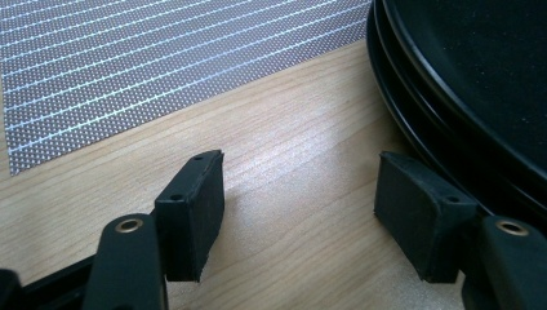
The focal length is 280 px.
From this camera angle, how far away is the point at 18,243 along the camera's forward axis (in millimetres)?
98

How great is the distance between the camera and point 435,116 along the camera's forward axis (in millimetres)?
87

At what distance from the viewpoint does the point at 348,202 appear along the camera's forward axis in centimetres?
10.8

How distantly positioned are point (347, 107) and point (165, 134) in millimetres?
84

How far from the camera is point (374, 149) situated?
0.121 meters

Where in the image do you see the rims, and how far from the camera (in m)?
(413, 122), 0.094 m

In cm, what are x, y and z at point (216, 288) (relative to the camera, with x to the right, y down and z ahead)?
(-1.9, 4.4, 9.2)

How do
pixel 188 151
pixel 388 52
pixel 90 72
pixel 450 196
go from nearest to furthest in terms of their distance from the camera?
pixel 450 196 → pixel 388 52 → pixel 188 151 → pixel 90 72

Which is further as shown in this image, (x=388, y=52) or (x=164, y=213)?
(x=388, y=52)

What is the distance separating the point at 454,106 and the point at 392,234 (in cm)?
4.1

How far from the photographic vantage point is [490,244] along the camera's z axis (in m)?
0.055

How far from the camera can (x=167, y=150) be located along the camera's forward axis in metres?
0.118

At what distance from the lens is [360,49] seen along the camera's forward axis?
15.3 centimetres

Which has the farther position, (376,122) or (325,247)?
(376,122)

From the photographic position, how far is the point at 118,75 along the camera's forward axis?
14.0 centimetres

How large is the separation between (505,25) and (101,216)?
19.2 centimetres

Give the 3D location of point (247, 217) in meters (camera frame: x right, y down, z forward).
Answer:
(-0.010, 0.023, 0.105)

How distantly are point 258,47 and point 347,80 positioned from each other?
51mm
